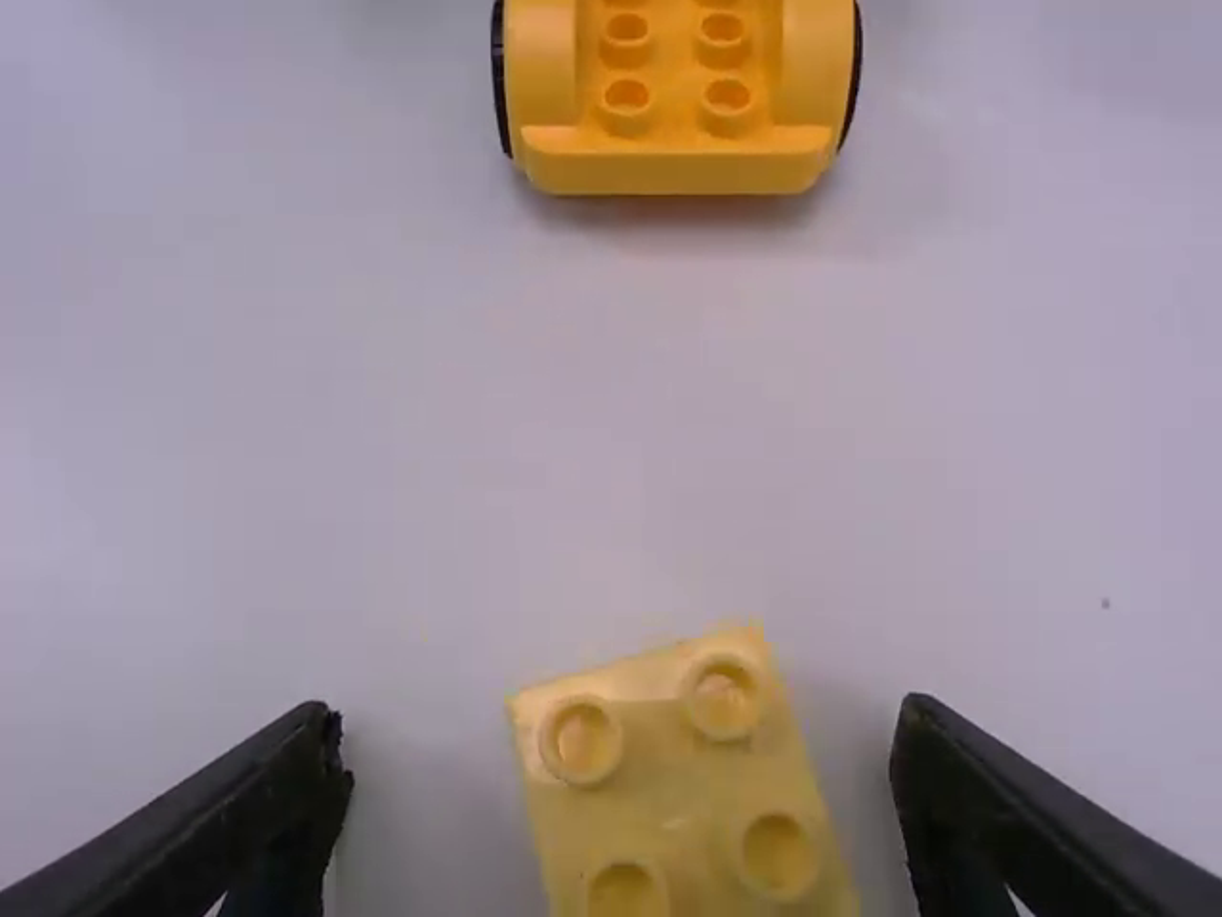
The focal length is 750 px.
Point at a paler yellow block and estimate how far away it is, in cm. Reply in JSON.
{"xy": [676, 803], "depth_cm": 8.2}
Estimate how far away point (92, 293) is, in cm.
13.5
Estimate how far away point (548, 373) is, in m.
0.126
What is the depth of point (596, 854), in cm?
8.0
